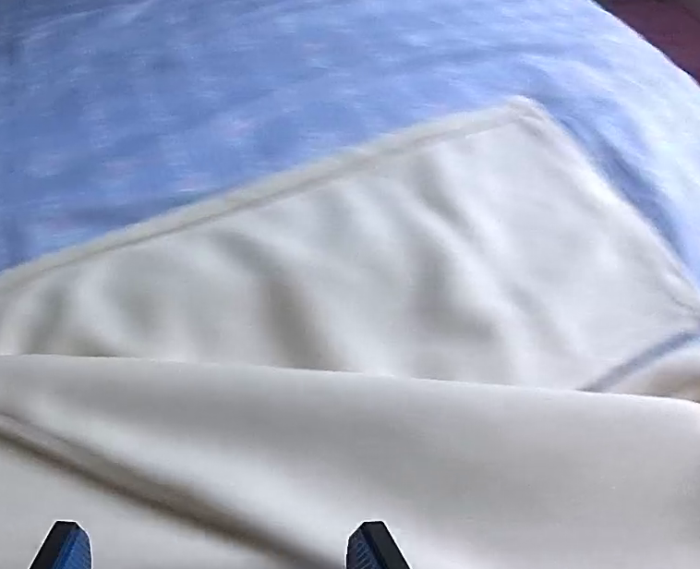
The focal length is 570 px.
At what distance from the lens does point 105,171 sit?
16.20 inches

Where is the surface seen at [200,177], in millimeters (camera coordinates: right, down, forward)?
(-106, -80, 404)

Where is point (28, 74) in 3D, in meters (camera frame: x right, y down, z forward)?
(-0.327, -0.243, 0.513)

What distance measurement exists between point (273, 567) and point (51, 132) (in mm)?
410

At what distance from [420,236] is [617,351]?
148mm

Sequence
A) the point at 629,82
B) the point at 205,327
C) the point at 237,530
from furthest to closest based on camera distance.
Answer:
the point at 629,82, the point at 205,327, the point at 237,530

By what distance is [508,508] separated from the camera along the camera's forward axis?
27.3 centimetres

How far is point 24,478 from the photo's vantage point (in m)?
0.271

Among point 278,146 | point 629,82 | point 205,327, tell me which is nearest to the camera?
point 205,327

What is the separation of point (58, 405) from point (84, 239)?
127 millimetres

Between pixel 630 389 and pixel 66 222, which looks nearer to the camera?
pixel 630 389

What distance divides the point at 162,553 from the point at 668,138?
53.0 cm

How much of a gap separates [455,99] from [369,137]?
95 mm

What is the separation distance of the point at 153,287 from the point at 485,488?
0.230 meters

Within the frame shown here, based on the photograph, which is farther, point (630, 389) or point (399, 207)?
point (399, 207)

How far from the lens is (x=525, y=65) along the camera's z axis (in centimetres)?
50.8

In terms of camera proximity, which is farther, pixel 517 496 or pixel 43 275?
pixel 43 275

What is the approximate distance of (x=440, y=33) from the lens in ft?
1.757

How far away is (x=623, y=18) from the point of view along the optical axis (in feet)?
4.000

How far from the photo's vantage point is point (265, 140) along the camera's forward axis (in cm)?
42.9

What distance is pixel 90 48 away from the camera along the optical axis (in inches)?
21.00

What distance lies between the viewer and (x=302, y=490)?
281 millimetres

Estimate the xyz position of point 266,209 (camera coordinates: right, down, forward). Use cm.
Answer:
(-5.5, -5.2, 38.3)
